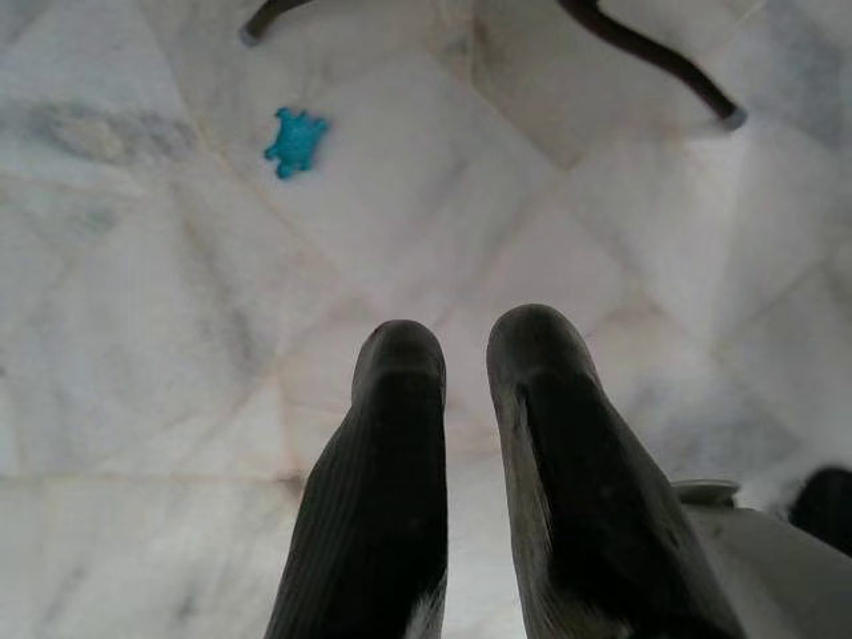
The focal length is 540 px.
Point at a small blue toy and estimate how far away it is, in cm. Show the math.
Location: (294, 147)
Edge pixels: (279, 176), (305, 112)
Apparent size = √((305 − 279)² + (176 − 112)²) = 69 px
Physical size ≈ 8.9 cm
Distance from the camera = focal length × physical size / apparent size = 540 × 8.9 / 69 = 69.7 cm
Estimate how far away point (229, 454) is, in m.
0.698
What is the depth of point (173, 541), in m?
0.703
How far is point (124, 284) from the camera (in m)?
0.732
